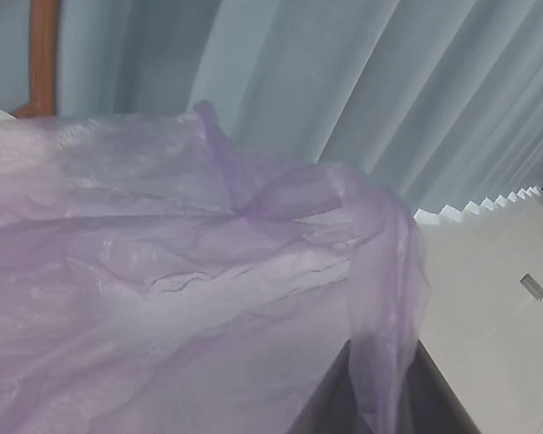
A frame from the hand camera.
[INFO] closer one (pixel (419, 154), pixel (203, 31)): pixel (203, 31)
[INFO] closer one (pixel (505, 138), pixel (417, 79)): pixel (417, 79)
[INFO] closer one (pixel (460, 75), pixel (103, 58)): pixel (103, 58)
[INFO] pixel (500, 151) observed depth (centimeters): 101.7
